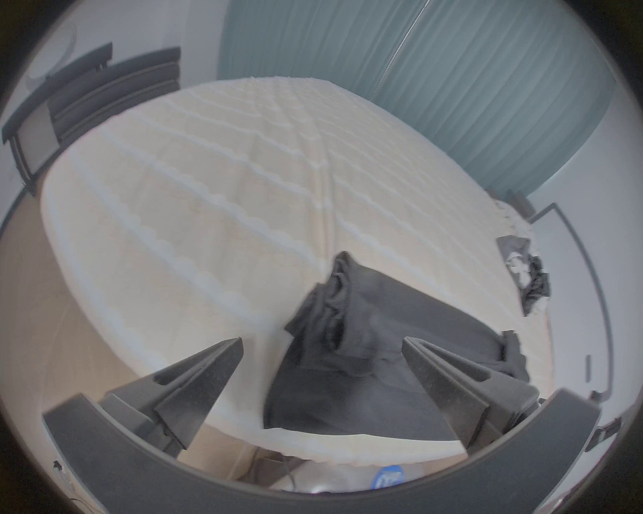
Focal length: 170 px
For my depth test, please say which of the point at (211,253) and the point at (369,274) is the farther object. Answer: point at (369,274)
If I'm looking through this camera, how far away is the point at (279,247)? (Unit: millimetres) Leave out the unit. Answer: 168
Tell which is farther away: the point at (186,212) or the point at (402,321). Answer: point at (402,321)
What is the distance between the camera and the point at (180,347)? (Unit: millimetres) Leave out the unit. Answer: 100
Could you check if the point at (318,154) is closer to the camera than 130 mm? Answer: no
